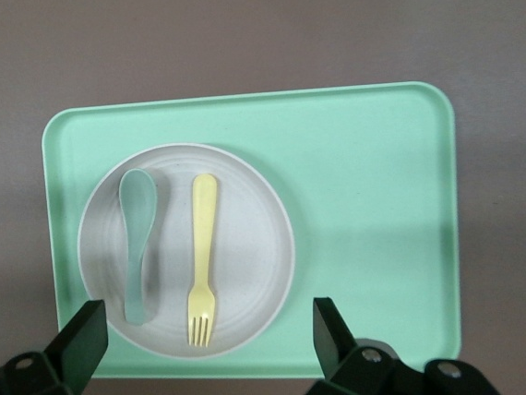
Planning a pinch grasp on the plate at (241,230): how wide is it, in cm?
Roughly 19.9 cm
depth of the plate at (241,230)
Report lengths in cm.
Roughly 33.4 cm
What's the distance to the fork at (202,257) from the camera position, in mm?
Roughly 332 mm
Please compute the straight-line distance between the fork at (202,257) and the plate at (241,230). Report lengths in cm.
Roughly 4.4 cm
